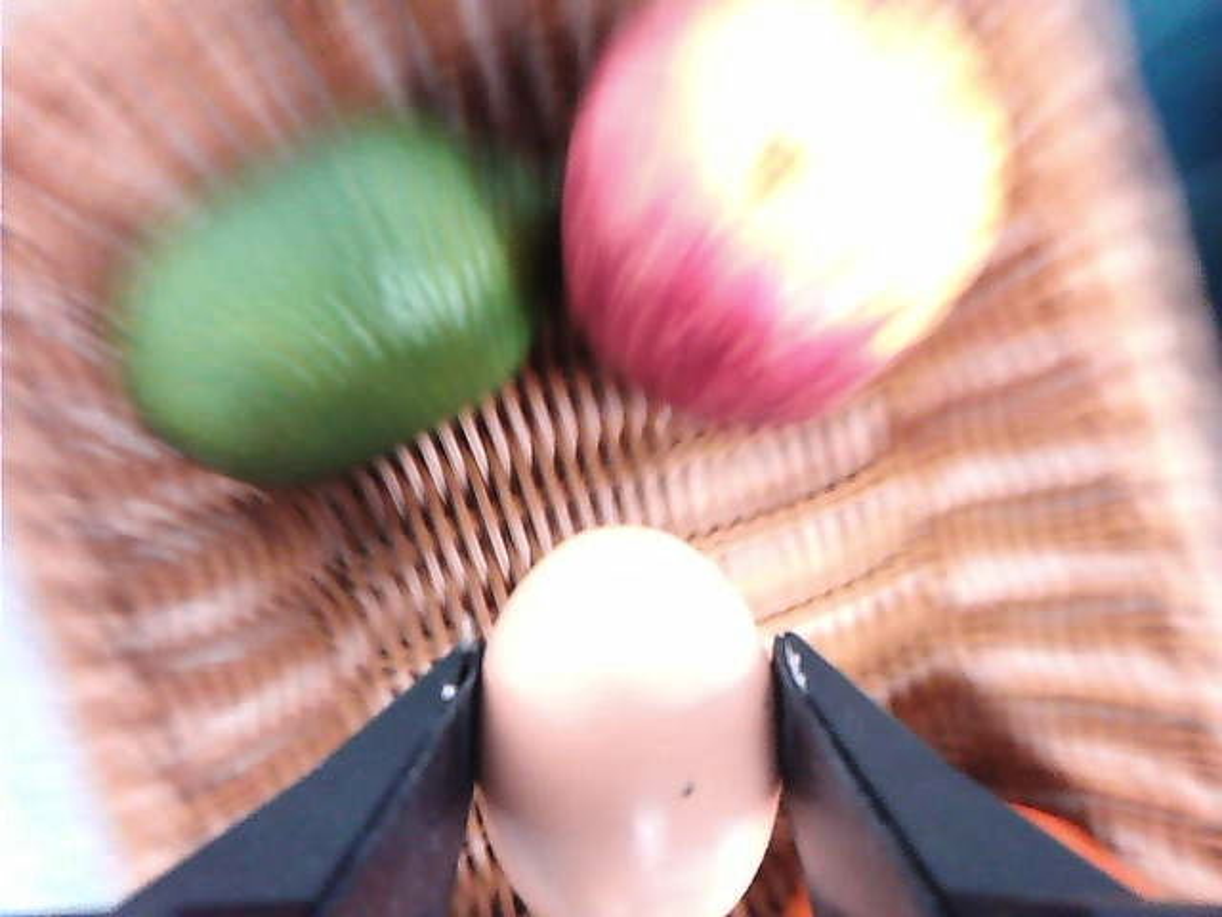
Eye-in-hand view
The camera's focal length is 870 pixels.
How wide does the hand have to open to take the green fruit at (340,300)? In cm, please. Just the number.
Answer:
5.1
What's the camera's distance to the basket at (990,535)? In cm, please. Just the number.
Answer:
18.2
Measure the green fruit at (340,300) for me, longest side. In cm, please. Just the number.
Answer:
8.1
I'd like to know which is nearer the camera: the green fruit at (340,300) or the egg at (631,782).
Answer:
egg
